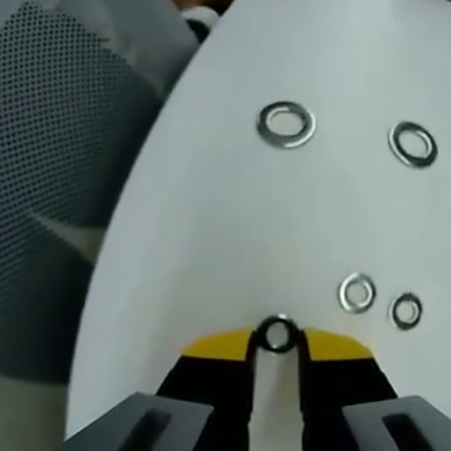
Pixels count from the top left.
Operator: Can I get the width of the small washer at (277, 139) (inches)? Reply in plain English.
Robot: The real-world width of the small washer at (277, 139) is close to 1.4 inches.
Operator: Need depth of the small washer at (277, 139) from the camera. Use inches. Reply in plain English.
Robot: From where the picture was taken, the small washer at (277, 139) is about 6.6 inches away.
